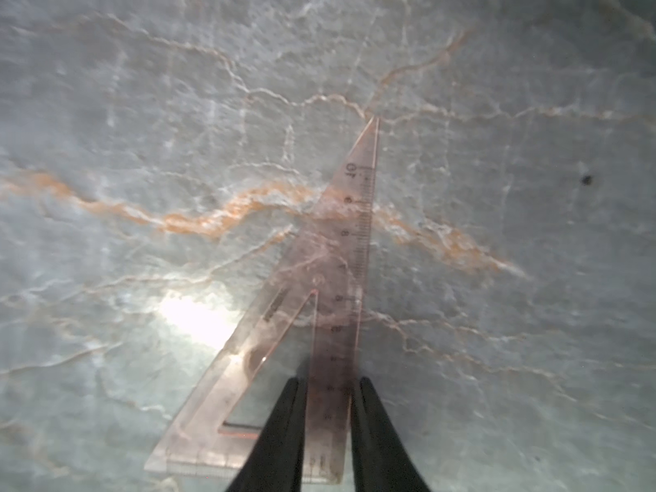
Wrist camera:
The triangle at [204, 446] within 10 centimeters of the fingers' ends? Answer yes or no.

yes

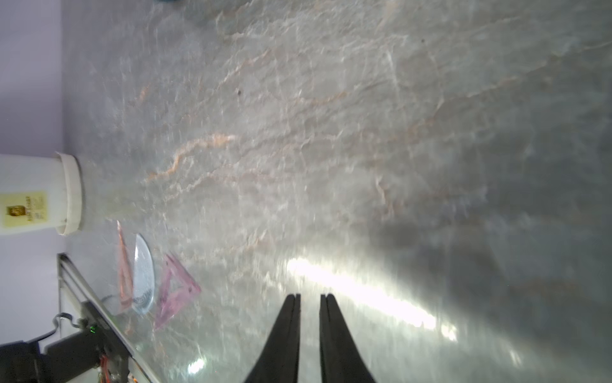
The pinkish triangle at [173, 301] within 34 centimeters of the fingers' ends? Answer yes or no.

yes

